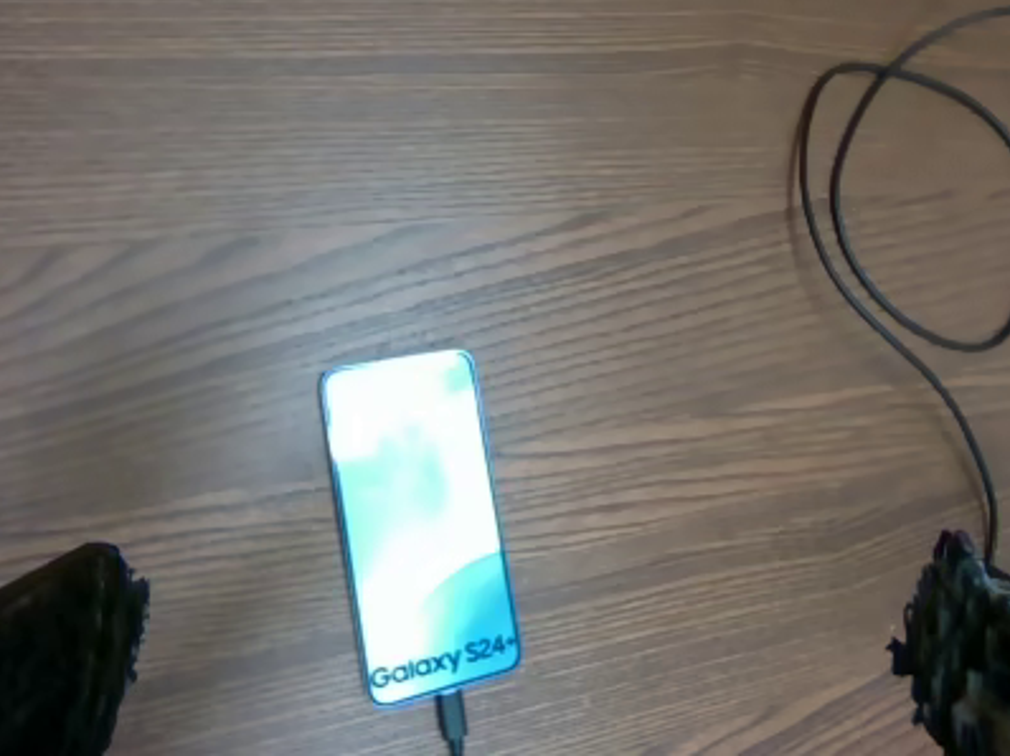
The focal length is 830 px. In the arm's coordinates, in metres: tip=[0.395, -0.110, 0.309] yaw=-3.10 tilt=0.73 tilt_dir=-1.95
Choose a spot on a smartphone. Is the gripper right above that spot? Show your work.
Smartphone: at (409, 450)
Going straight down, the gripper lands at: (299, 496)
Error right in the image: about 0.050 m
Error up in the image: about 0.022 m
Image right, in the arm's axes = (cos(yaw), sin(yaw)) = (cos(-3.10), sin(-3.10)) = (-0.999, -0.042)
Image up, in the arm's axes = (-sin(yaw), cos(yaw)) = (0.042, -0.999)
Move = error right * image right + error up * image up = 0.050 * (-0.999, -0.042) + 0.022 * (0.042, -0.999) = (-0.049, -0.024) m
Goal = tip + move = (0.395, -0.110) + (-0.049, -0.024) = (0.346, -0.134) m
Length of the move = sqrt((-0.049)^2 + (-0.024)^2) = 0.055 m
Lined up (within 0.02 m)? 0.055 >= 0.02, so no
